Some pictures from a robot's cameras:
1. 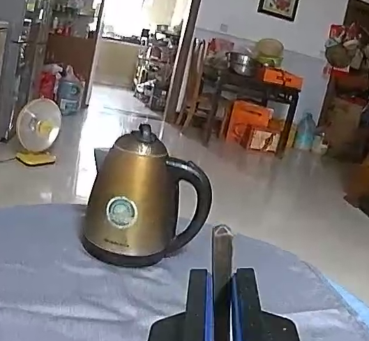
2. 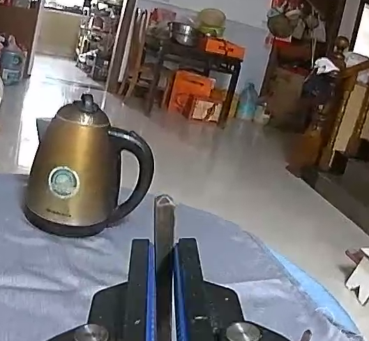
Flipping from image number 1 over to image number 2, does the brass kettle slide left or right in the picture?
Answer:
Left.
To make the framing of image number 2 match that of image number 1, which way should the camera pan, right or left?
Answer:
Left.
